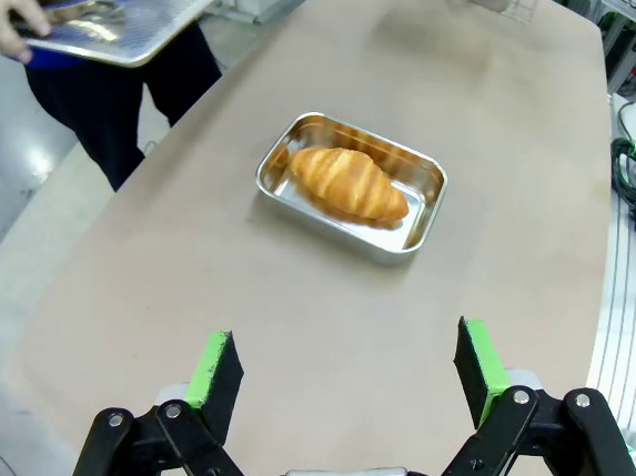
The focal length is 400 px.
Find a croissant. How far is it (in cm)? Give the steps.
Location: (344, 178)
Edge pixels: (295, 153), (407, 209)
Apparent size = √((407 − 295)² + (209 − 153)²) = 125 px
True size ≈ 14.1 cm
Distance from the camera = focal length × true size / apparent size = 400 × 14.1 / 125 = 45.1 cm
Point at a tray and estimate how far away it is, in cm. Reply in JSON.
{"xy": [416, 173], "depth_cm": 45.2}
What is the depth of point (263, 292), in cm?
39.9
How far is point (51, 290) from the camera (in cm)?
37.1
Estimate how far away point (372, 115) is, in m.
0.535
